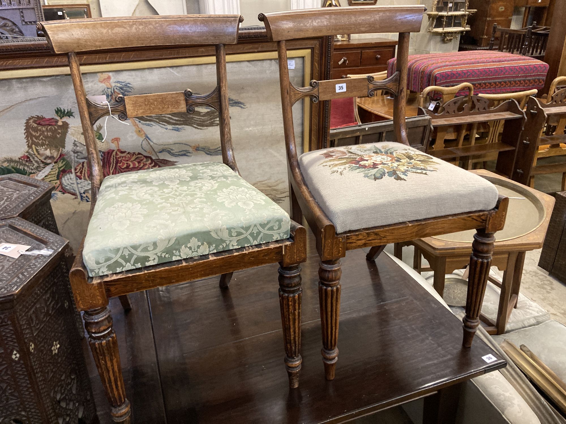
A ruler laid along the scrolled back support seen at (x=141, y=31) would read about 46 centimetres.
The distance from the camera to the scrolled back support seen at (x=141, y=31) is 143 centimetres.
